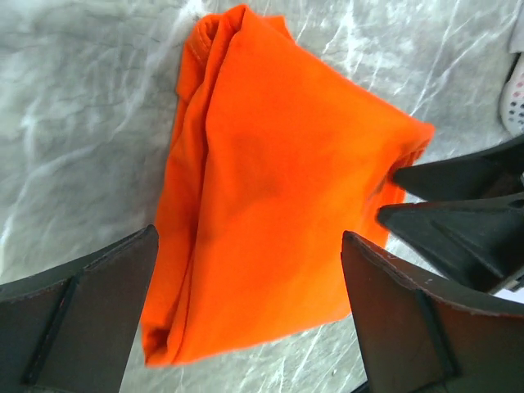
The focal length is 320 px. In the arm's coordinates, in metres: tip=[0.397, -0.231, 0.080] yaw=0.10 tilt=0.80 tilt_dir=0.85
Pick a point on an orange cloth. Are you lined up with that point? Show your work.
Orange cloth: at (284, 151)
Going straight down, the gripper lands at: (219, 217)
Gap right in the image ≈ 0.044 m
Gap up in the image ≈ 0.030 m
Image right, in the arm's axes = (cos(yaw), sin(yaw)) = (cos(0.10), sin(0.10)) = (0.995, 0.100)
Image up, in the arm's axes = (-sin(yaw), cos(yaw)) = (-0.100, 0.995)
Move = gap right · image right + gap up · image up = 0.044 · (0.995, 0.100) + 0.030 · (-0.100, 0.995) = (0.041, 0.034) m
Goal = tip + move = (0.397, -0.231) + (0.041, 0.034) = (0.438, -0.197) m
Distance to move = √(0.041² + 0.034²) = 0.053 m
Lined up (within 0.02 m)? 0.053 ≥ 0.02, so no
